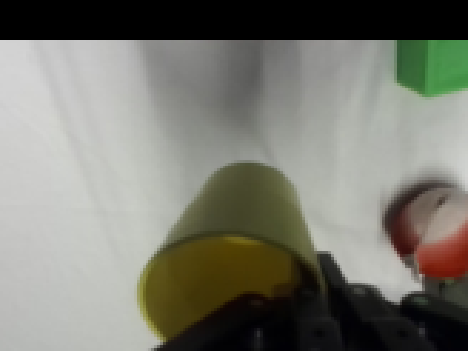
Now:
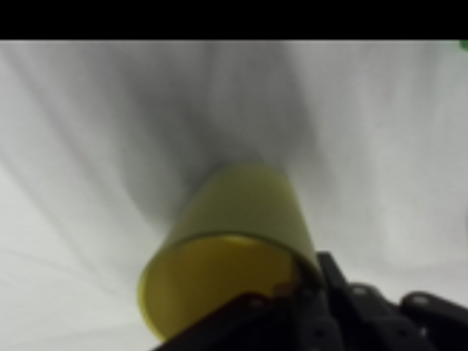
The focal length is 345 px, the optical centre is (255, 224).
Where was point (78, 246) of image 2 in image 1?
[115, 141]
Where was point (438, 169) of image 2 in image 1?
[368, 156]
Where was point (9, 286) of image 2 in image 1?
[54, 158]
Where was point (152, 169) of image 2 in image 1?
[185, 101]
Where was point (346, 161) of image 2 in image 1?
[312, 133]
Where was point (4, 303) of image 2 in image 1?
[45, 170]
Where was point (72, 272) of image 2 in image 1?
[104, 160]
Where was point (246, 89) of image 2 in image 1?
[261, 66]
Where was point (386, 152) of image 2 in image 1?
[338, 135]
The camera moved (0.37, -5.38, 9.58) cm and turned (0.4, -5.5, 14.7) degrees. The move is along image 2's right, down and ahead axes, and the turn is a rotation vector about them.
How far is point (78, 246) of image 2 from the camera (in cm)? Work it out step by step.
Same point in image 1: (115, 141)
Lens distortion: small
Corrected for the turn = (115, 141) rotated by (-0.4, 5.5, -14.7) degrees = (137, 179)
Disparity in y = 179 - 246 = -67 px
Pixels from centre = 179 - 224 = -45 px
Depth = (focal length * move down - pixels from centre * move ahead) / disparity = (345 * (-5.38) - (-45) * 9.58) / (-67) = (-1856.1 - (-431.1)) / (-67) = -1425 / (-67) = 21.3 cm
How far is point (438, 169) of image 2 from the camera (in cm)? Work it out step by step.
Same point in image 1: (368, 156)
Lens distortion: small
Corrected for the turn = (368, 156) rotated by (-0.4, 5.5, -14.7) degrees = (384, 125)
Disparity in x = 384 - 438 = -54 px
Pixels from centre = 384 - 255 = 129 px
Depth = (focal length * move right - pixels from centre * move ahead) / disparity = (345 * 0.37 - 129 * 9.58) / (-54) = (127.65 - 1235.82) / (-54) = -1108.17 / (-54) = 20.5 cm
